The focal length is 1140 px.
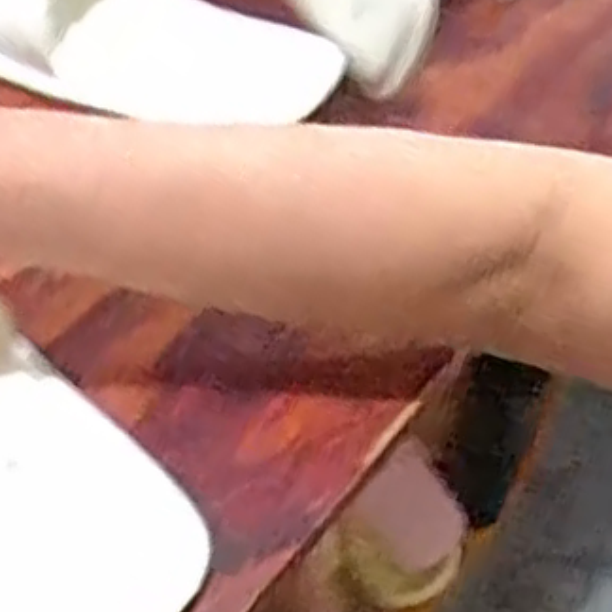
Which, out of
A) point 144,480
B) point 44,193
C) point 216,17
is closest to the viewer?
point 44,193

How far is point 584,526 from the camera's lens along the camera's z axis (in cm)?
107.3

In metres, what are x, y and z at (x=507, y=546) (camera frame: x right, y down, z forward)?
(0.189, 0.226, 1.079)

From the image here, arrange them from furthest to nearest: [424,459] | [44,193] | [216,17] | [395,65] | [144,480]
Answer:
[424,459]
[216,17]
[395,65]
[144,480]
[44,193]

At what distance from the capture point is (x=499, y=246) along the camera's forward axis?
35.1cm

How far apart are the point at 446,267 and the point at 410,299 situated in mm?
17

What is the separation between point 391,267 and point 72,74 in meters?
0.206

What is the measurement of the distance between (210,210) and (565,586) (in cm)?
83.9

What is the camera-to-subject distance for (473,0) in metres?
0.530

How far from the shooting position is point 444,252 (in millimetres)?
352

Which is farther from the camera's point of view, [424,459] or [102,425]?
[424,459]

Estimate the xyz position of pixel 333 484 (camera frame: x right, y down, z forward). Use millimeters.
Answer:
(9, 59, 381)

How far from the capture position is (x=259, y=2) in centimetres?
52.3

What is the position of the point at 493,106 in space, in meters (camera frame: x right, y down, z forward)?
(0.085, -0.091, 0.513)

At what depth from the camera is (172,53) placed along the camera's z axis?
514 mm

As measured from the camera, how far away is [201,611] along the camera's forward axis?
0.349 metres

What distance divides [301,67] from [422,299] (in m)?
0.177

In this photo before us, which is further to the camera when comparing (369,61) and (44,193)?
(369,61)

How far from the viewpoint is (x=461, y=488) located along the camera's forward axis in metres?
1.060

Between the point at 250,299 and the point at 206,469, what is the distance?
5.8cm

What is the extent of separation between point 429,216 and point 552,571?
809 mm

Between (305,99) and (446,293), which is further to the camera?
(305,99)

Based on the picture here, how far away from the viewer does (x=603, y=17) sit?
54.9 cm
